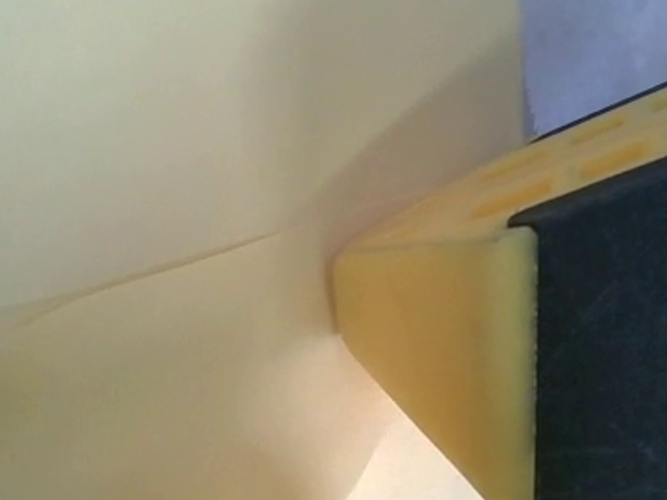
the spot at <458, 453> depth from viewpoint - 8 cm
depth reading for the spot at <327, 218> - 10 cm
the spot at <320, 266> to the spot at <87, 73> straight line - 4 cm
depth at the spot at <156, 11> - 9 cm
